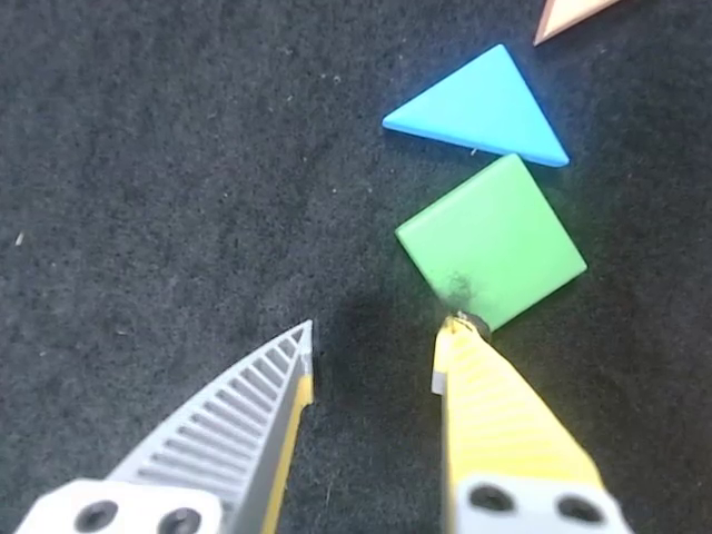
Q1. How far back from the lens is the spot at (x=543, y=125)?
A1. About 126 millimetres from the camera.

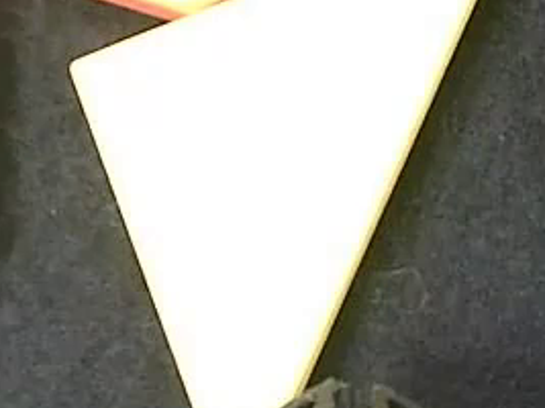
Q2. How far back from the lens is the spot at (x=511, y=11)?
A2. About 136 millimetres from the camera.

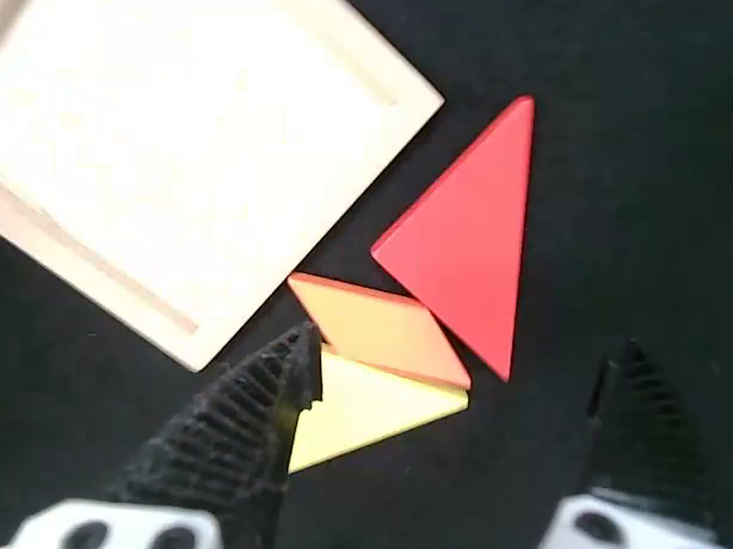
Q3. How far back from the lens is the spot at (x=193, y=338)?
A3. About 184 millimetres from the camera.

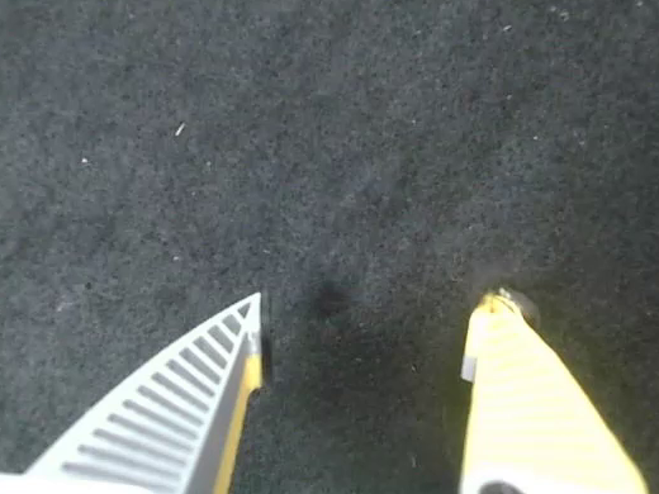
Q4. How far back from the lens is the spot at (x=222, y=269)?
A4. About 137 millimetres from the camera.

